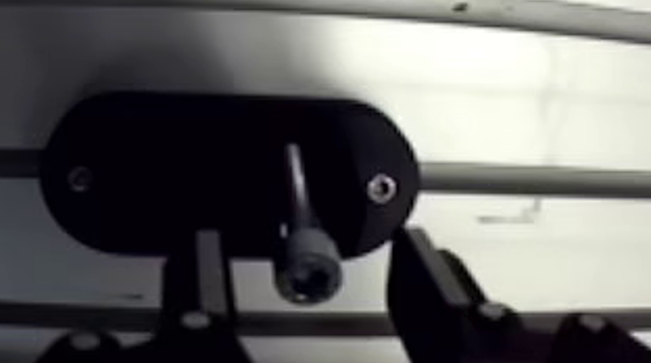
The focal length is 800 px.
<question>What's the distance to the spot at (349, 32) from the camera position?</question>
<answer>approx. 8.5 inches</answer>
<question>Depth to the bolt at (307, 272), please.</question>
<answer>approx. 7.2 inches</answer>
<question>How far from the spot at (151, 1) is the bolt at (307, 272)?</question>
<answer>approx. 3.3 inches</answer>
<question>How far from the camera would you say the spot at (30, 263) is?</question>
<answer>approx. 8.8 inches</answer>
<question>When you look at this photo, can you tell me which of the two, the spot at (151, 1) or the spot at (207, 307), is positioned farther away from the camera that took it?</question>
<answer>the spot at (151, 1)</answer>
